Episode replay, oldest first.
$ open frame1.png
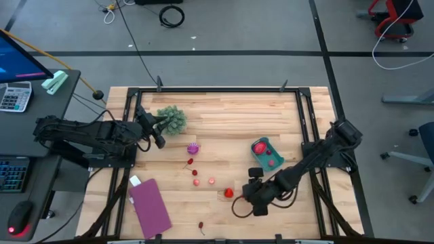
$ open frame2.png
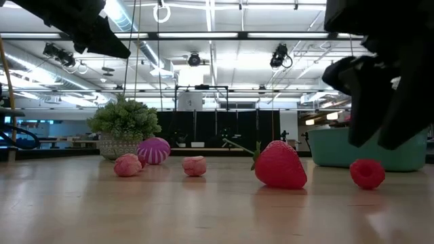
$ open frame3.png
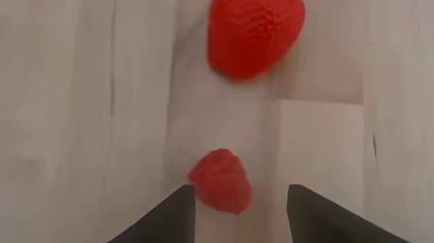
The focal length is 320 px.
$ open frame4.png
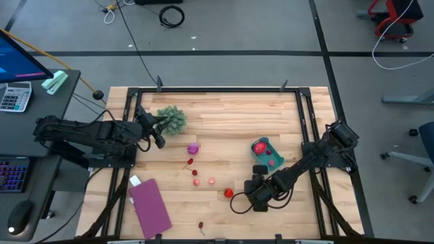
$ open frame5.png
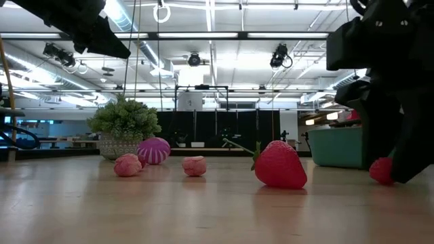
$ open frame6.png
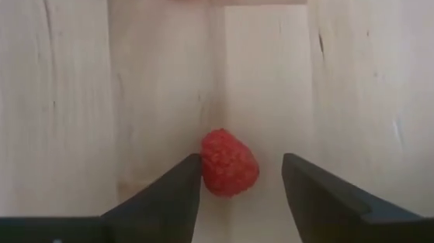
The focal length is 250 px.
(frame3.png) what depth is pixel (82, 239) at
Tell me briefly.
Roughly 13.5 cm from the viewpoint.
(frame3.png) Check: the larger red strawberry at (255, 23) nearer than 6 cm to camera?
No
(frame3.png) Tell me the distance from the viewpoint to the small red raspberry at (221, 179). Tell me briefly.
It's 12.8 cm away.
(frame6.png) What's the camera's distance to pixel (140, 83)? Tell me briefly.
Somewhere near 11.5 cm.
